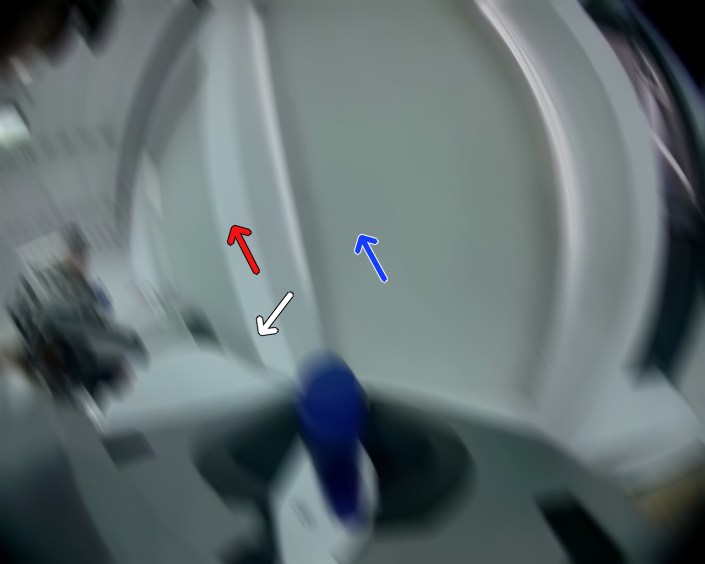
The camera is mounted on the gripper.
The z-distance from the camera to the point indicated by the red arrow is 51.7 centimetres.
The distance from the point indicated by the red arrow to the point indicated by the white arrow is 37.0 centimetres.
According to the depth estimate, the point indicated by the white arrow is 60.2 centimetres from the camera.
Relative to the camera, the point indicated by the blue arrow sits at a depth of 53.0 centimetres.
